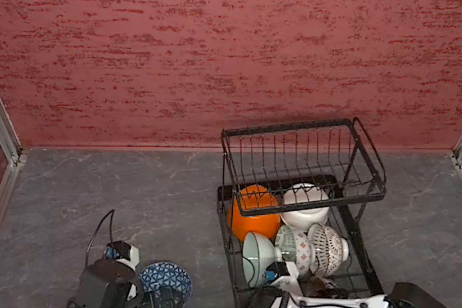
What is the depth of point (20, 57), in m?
1.061
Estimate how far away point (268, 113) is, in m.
1.184
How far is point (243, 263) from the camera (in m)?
1.001
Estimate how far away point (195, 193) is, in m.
1.155
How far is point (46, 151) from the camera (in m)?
1.238
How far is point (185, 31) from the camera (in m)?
0.997
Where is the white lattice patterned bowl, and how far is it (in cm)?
(328, 248), 92.2 cm
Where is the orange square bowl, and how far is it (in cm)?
(269, 226), 100.3 cm
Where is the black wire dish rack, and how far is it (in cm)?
(269, 172), 92.7 cm
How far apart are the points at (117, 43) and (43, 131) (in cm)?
35.3
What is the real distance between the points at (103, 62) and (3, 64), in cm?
23.4
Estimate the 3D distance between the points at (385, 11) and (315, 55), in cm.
16.3
